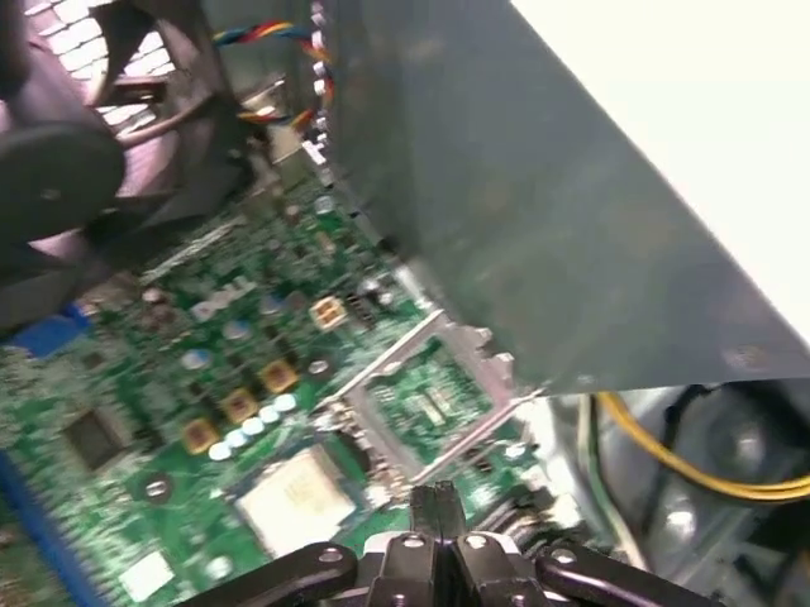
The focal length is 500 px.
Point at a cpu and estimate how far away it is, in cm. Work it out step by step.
Location: (298, 497)
Endpoints: (256, 532), (343, 474)
Span in the image = sqrt((343 - 256)^2 + (532 - 474)^2) = 105 px
True span: about 3.8 cm
Distance from the camera = focal length * true span / span in the image = 500 * 3.8 / 105 = 18.1 cm
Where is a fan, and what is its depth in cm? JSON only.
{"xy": [76, 152], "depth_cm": 10.8}
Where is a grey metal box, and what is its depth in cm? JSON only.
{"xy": [570, 190], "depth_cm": 10.3}
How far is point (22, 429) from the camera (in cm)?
18.7
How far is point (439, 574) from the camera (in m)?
0.102
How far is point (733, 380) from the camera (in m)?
0.097
